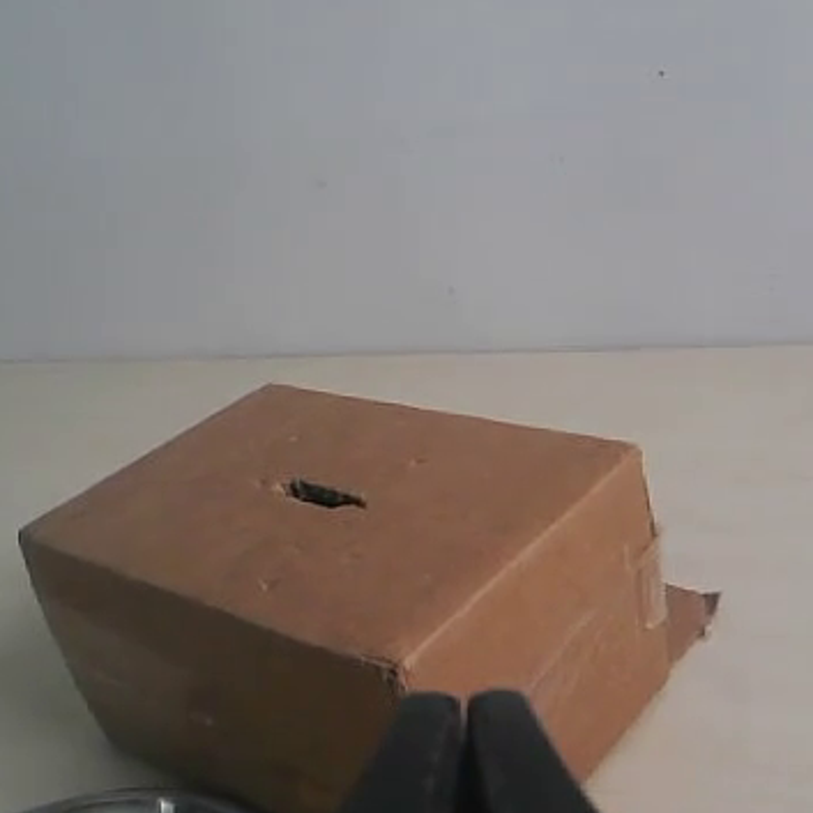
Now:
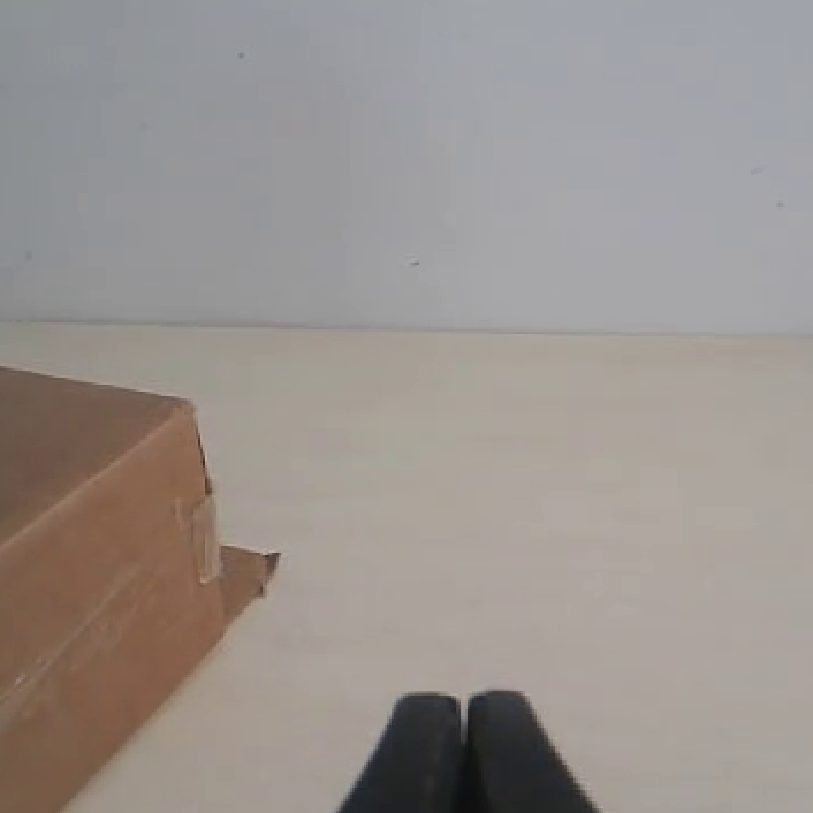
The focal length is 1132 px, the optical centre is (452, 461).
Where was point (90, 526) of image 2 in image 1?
[549, 575]
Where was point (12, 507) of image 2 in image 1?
[479, 559]
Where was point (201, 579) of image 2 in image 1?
[647, 623]
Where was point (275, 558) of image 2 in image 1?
[715, 598]
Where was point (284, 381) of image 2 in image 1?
[706, 405]
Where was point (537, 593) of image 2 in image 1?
out of view
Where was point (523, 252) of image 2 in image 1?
out of view
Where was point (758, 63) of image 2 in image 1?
out of view
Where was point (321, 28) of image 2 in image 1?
[744, 37]
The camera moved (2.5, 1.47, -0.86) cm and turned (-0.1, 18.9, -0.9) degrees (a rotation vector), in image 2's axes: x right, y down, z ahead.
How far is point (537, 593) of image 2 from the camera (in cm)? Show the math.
Same point in image 1: out of view, so can't triangulate
Depth ≈ 46.7 cm
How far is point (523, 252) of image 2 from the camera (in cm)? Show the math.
Same point in image 1: out of view, so can't triangulate
Depth ≈ 67.2 cm
